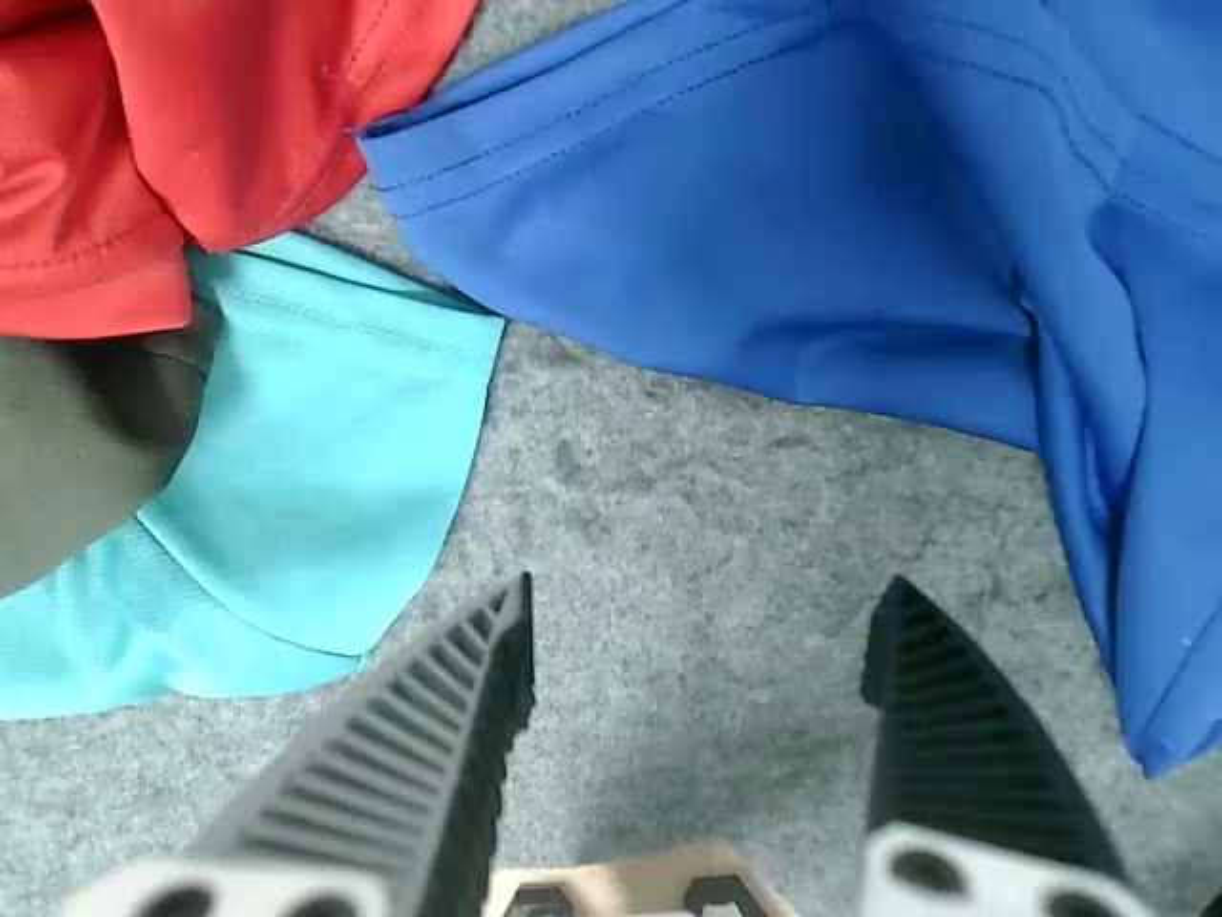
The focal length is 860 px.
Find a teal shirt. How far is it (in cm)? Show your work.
Position in the image: (287, 518)
Edge pixels: (151, 697), (394, 273)
Size in the image = sqrt((394 - 151)**2 + (697 - 273)**2) = 489 px
True size ~ 12.7 cm
Depth = focal length * true size / size in the image = 860 * 12.7 / 489 = 22.3 cm
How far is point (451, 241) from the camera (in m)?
0.21
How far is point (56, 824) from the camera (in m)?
0.25
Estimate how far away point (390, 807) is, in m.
0.08
